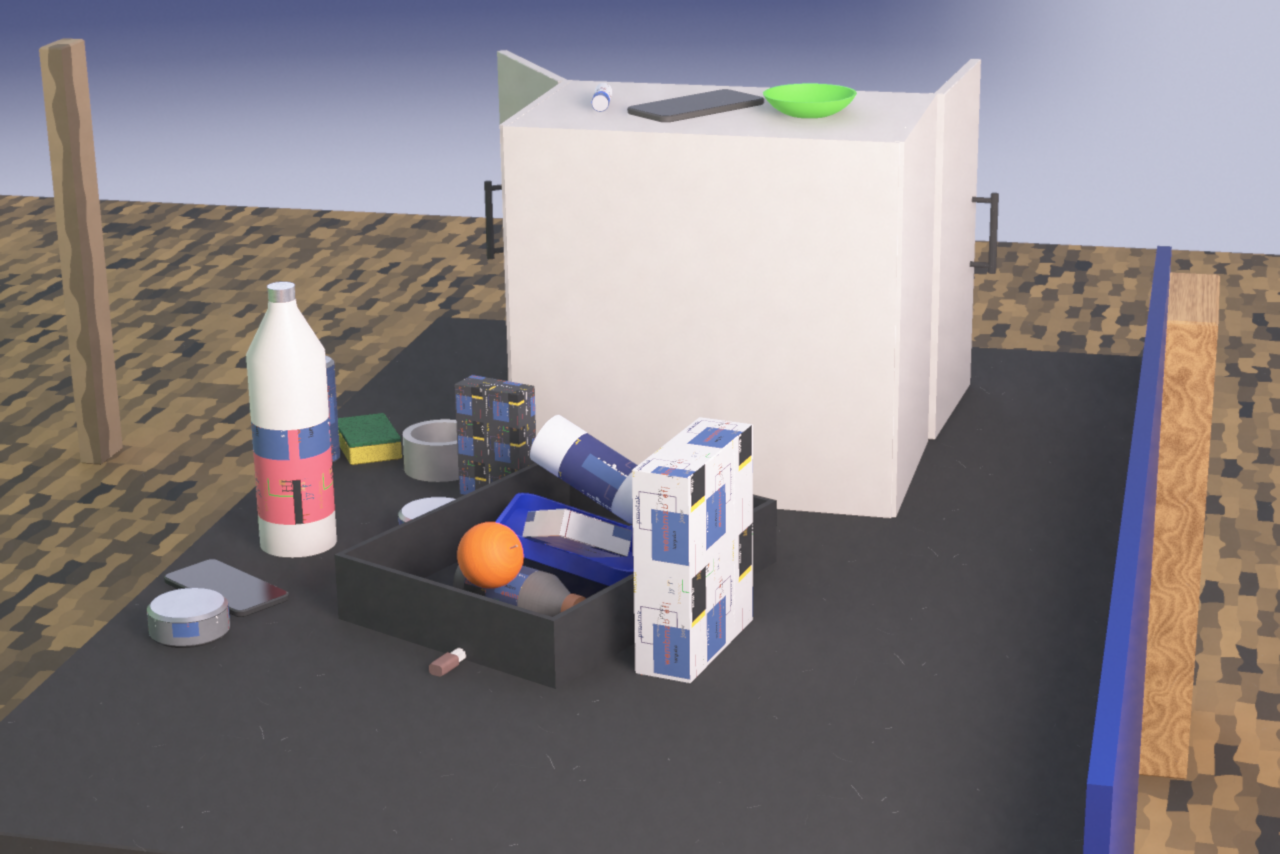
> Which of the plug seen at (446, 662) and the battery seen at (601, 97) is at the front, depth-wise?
plug
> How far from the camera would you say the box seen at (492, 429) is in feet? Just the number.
9.1
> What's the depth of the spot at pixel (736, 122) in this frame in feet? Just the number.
9.1
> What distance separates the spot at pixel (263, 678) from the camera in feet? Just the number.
7.9
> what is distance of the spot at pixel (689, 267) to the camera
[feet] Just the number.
9.1
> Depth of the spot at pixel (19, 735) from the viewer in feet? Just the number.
7.6
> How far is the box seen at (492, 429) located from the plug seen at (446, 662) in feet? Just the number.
1.4
